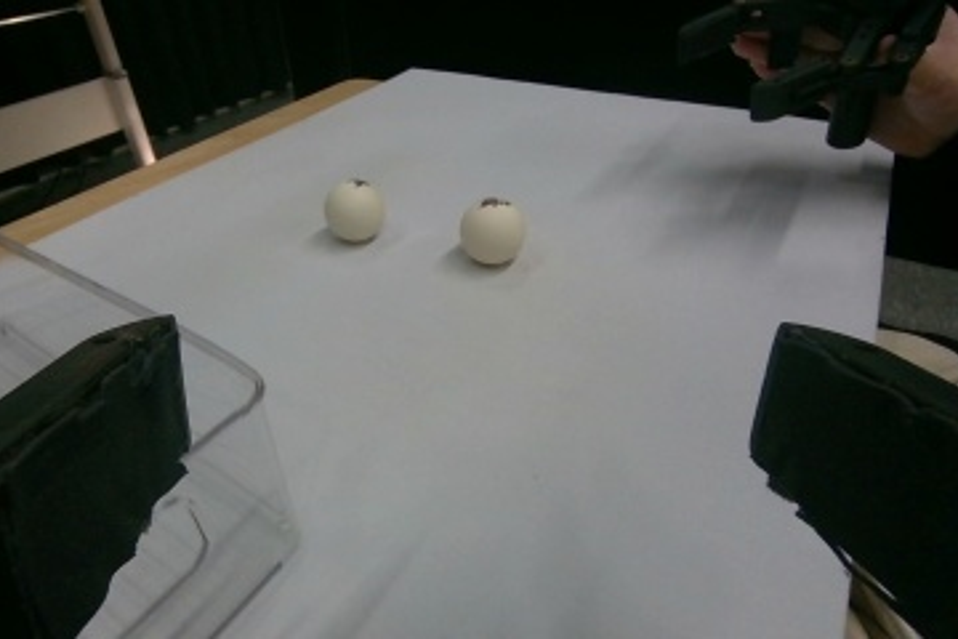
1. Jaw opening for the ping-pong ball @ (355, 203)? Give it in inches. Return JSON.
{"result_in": 1.5}
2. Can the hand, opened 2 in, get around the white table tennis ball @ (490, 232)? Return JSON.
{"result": true}
